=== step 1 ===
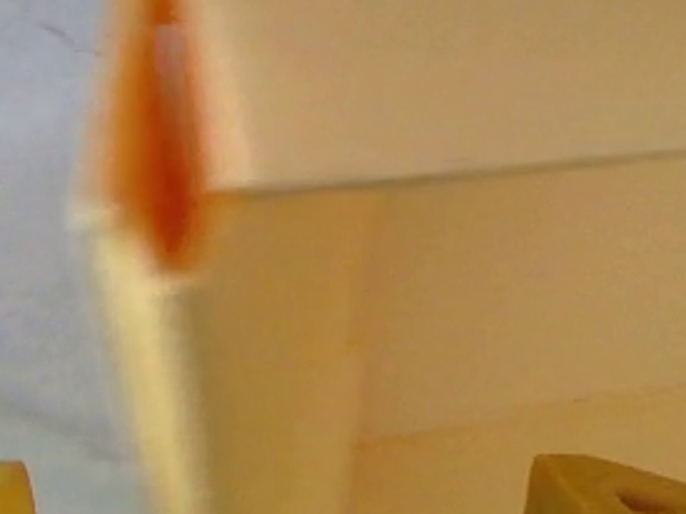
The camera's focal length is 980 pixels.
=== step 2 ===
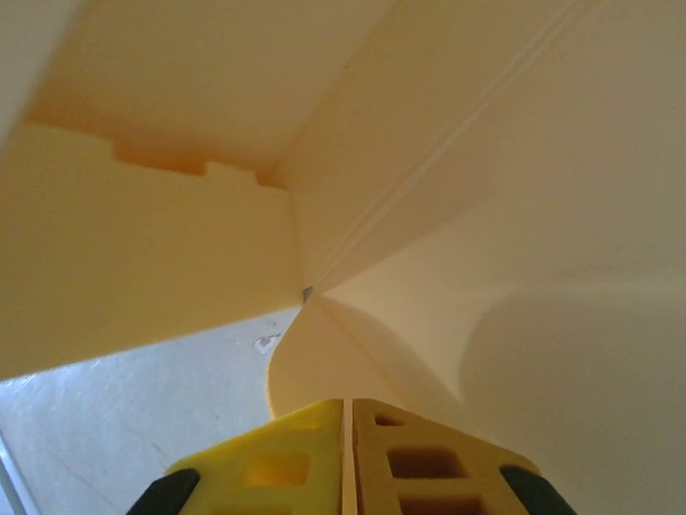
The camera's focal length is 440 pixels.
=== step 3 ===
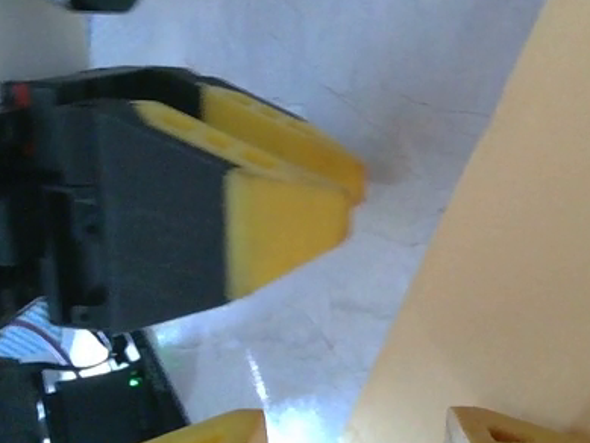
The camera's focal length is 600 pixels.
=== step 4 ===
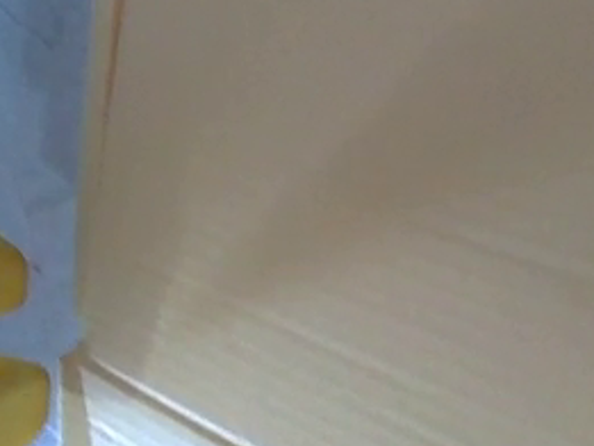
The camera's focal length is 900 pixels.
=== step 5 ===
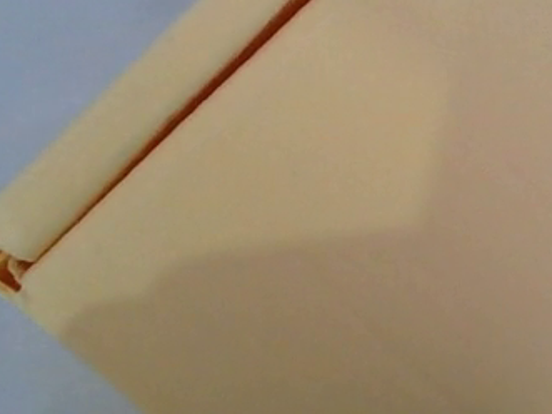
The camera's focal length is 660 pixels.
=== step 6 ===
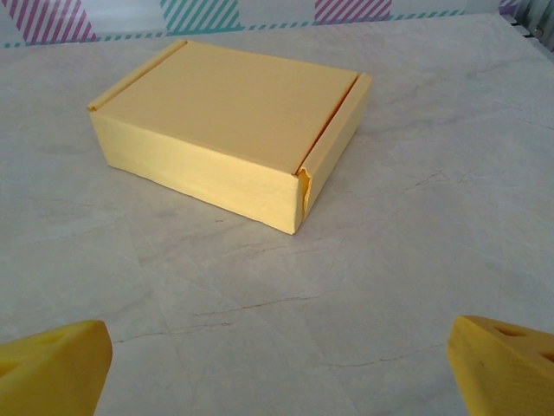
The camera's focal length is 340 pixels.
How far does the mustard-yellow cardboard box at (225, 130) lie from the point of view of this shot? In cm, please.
Approximately 19.4 cm.
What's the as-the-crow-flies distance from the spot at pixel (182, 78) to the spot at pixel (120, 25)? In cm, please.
Approximately 24.1 cm.
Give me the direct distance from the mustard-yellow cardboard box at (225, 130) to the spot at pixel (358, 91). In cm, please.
Approximately 8.9 cm.
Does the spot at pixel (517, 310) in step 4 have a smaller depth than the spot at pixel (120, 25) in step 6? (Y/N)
Y.
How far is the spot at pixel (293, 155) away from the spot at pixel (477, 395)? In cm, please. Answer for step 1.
Approximately 10.1 cm.
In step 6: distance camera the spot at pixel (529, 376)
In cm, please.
Approximately 6.5 cm.
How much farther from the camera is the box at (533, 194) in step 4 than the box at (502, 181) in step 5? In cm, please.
3.8 cm.
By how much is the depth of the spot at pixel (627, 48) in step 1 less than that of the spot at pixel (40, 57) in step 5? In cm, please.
5.6 cm.
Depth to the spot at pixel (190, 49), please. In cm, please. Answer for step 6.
Approximately 25.9 cm.
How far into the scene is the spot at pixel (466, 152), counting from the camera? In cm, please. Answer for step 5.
Approximately 8.4 cm.
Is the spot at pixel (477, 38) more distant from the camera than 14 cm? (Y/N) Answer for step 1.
N.
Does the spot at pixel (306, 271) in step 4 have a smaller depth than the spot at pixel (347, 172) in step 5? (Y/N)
N.
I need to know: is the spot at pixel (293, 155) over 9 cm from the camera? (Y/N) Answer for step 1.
N.
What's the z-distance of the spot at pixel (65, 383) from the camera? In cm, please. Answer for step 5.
Approximately 11.8 cm.
